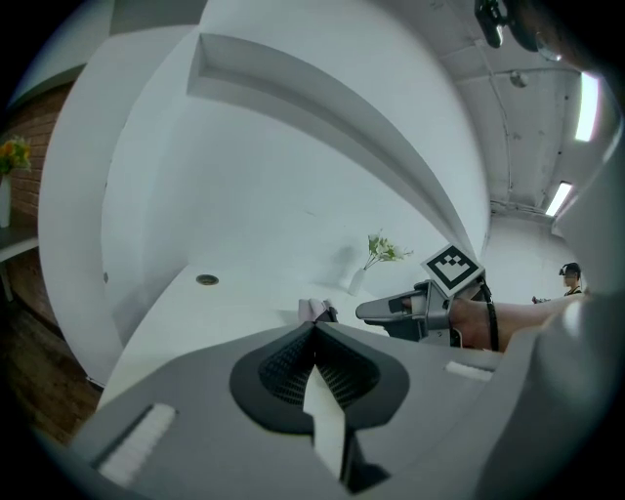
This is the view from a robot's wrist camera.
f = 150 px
[request] Let me know the depth of pixel column 309, row 231. No need to be exact.
[reply] 575 millimeters
[request] Let me know the depth of pixel column 222, row 246. No need to be exact.
[reply] 460 millimeters
[request] Let me know the depth of pixel column 311, row 130. No need to be exact.
[reply] 464 millimeters
[request] Let me know the depth of pixel column 224, row 247. No need to be exact.
[reply] 463 millimeters
[request] Let me know the depth of pixel column 311, row 114. No need to be exact.
[reply] 444 millimeters
[request] Let me know the depth of pixel column 444, row 230. No need to be exact.
[reply] 1113 millimeters
